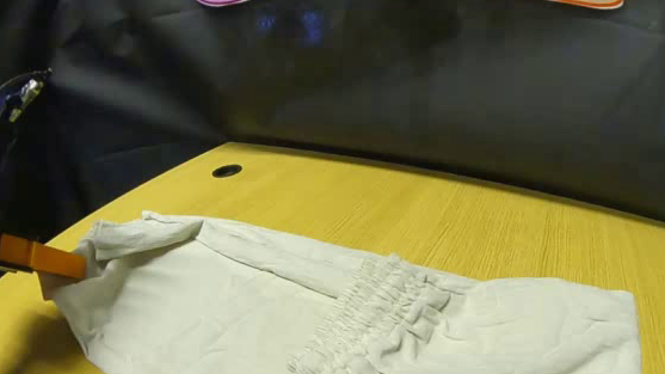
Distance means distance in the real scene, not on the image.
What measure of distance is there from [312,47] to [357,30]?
0.264 feet

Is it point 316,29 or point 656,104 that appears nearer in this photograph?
point 656,104

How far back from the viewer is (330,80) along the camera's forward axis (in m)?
0.574

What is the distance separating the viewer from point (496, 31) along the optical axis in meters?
0.405

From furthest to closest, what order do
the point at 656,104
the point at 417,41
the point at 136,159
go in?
the point at 136,159
the point at 417,41
the point at 656,104

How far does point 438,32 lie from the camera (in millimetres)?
447

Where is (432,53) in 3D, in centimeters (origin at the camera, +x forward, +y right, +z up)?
(46.6, 11.8, 20.4)

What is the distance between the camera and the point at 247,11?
0.562 metres

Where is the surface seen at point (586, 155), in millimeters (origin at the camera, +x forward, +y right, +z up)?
(423, 326, 61)

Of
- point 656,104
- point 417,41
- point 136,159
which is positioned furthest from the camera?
point 136,159

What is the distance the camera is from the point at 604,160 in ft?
1.353

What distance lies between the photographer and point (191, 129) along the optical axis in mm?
744

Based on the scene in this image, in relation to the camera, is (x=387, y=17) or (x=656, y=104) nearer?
(x=656, y=104)

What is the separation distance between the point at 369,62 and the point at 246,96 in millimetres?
245

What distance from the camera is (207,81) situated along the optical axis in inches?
26.27

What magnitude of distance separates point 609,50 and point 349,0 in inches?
13.50

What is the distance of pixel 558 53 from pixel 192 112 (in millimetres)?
633

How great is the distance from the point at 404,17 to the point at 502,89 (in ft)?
0.554

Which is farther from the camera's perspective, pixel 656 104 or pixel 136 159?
pixel 136 159

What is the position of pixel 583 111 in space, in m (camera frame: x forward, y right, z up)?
(0.395, 0.298, 0.122)

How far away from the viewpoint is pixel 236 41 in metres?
0.600

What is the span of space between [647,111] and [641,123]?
0.021m

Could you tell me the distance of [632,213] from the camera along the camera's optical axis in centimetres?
42.6
